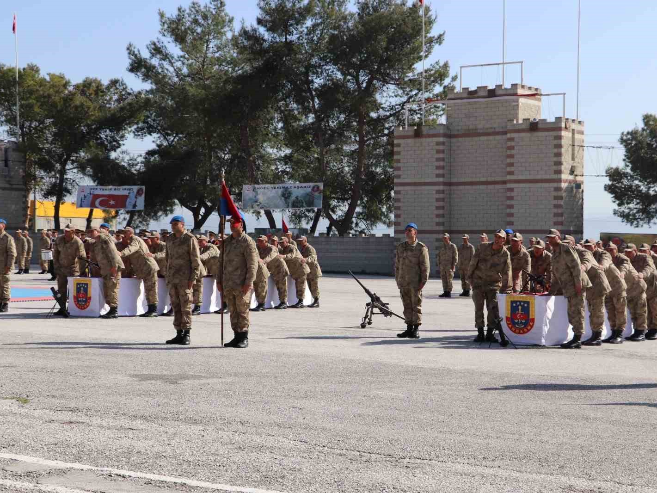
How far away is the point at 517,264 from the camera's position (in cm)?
1643

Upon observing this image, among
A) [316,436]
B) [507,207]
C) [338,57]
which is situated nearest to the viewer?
[316,436]

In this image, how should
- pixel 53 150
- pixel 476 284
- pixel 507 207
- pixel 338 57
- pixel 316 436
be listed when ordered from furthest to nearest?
1. pixel 53 150
2. pixel 338 57
3. pixel 507 207
4. pixel 476 284
5. pixel 316 436

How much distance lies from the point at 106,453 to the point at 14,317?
13.0 meters

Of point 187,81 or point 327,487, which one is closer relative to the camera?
point 327,487

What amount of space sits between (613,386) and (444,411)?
278 centimetres

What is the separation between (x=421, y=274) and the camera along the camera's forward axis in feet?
53.5

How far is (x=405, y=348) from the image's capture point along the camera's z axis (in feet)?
48.1

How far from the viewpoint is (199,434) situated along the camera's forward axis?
785cm

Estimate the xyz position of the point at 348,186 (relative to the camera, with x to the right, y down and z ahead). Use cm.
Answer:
(114, -344, 5399)

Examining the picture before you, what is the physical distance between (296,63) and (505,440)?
45142 millimetres

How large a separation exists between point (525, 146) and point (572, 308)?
87.3 ft

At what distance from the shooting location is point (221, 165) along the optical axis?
190 ft

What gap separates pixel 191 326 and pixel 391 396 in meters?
5.92

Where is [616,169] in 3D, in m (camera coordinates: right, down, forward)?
(14.28, -3.84, 46.68)

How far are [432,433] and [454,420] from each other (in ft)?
1.97

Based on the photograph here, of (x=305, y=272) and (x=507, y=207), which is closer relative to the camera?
(x=305, y=272)

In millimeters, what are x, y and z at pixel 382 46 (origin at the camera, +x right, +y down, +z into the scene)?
(2767, -10227, 48336)

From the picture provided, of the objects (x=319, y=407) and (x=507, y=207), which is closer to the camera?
(x=319, y=407)

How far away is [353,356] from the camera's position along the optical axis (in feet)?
43.6

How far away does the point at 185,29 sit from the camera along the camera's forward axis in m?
59.7

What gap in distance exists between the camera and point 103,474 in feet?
21.4

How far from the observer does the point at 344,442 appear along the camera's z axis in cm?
759
